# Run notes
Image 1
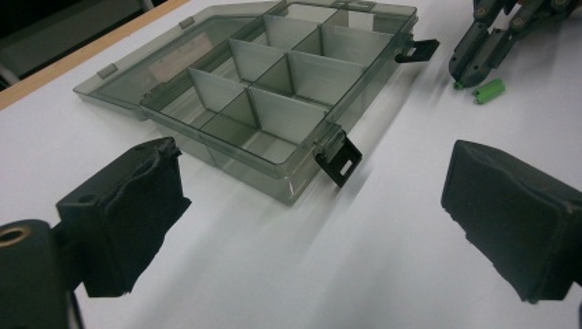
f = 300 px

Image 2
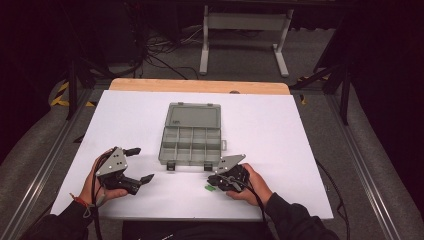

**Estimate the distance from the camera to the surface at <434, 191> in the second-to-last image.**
18.0 cm

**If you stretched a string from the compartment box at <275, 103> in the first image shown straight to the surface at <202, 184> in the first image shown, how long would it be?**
7.6 cm

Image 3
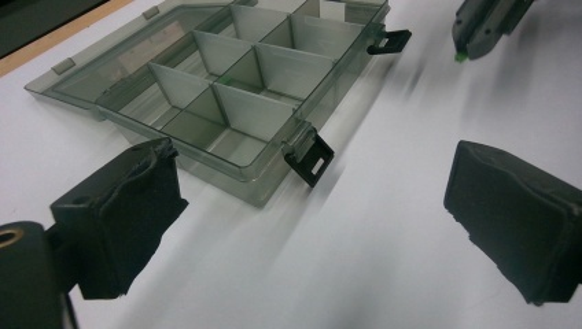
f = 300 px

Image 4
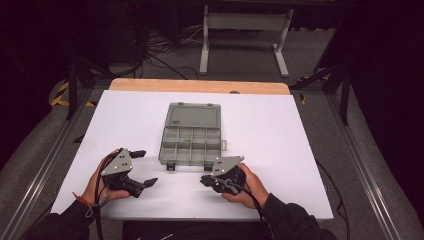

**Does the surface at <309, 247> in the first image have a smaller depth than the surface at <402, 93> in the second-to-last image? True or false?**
true

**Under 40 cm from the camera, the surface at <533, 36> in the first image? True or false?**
true

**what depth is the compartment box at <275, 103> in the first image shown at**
20.1 cm

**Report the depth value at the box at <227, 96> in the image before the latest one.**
19.3 cm

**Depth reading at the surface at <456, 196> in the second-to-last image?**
8.6 cm

